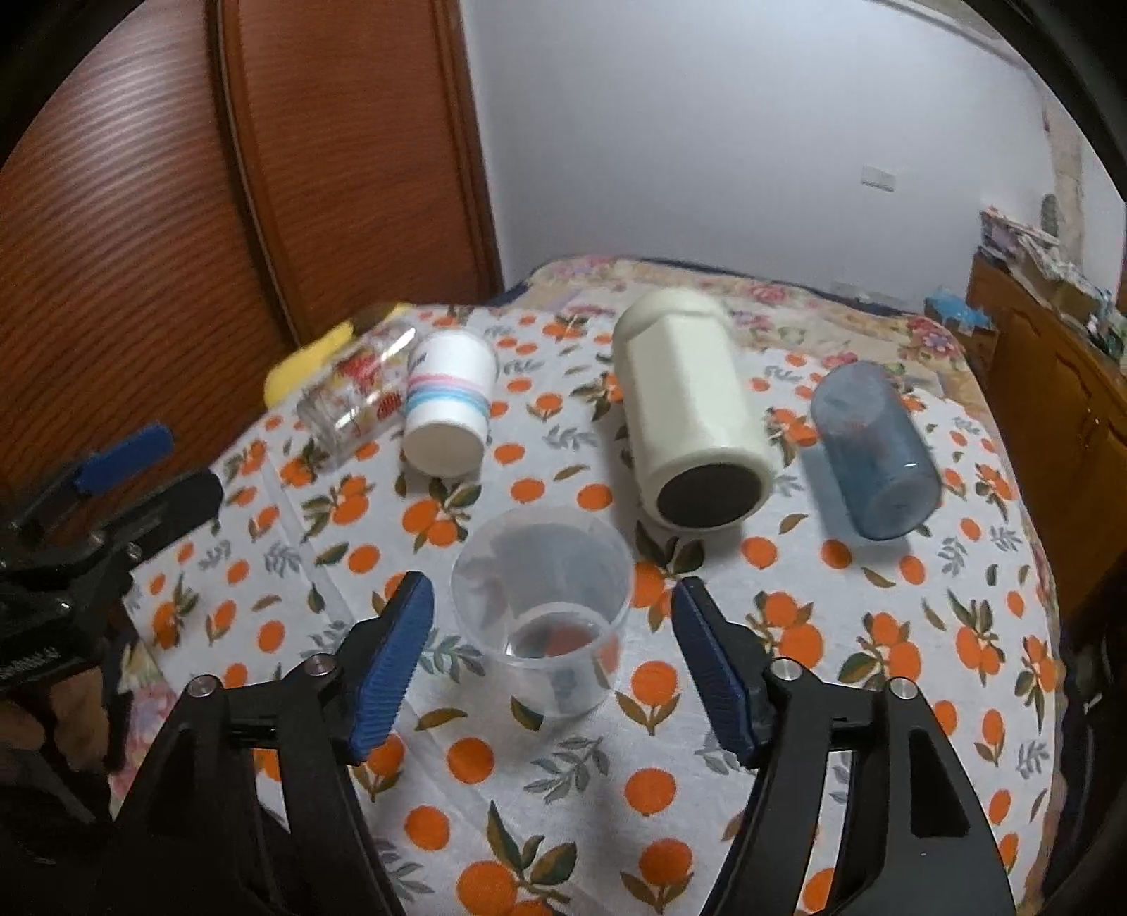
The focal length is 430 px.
Output the position of the cream mug relative to the camera: x, y, z in cm, axes x right, y down, z forward.
Answer:
6.3, -2.4, 19.2
The camera defines the axes x right, y down, z forward. What's the position of the blue tumbler relative to it in cm?
Answer:
17.6, -0.9, 18.7
pos of the striped white paper cup relative to cam, x right, y down, z forward, in cm
Answer:
-5.9, -3.4, 24.5
